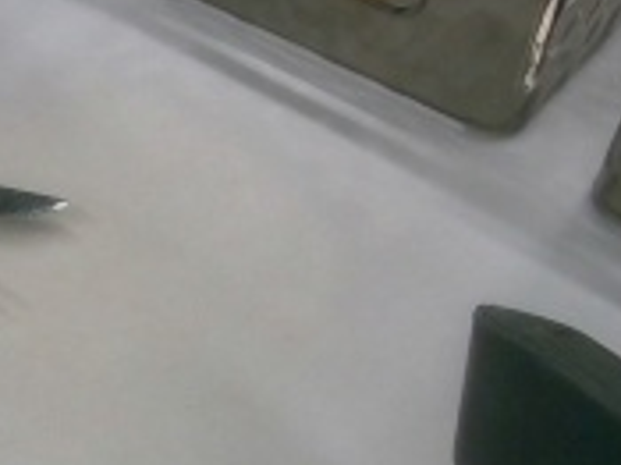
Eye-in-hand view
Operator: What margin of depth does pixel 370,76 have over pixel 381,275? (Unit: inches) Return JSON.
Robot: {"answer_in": 1.8}
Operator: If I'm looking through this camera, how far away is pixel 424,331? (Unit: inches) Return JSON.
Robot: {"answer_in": 8.3}
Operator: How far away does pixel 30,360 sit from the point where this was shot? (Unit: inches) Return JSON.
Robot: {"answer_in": 8.0}
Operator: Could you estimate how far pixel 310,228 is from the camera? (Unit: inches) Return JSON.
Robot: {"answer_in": 9.2}
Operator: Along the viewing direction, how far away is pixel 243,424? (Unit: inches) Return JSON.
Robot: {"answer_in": 7.6}
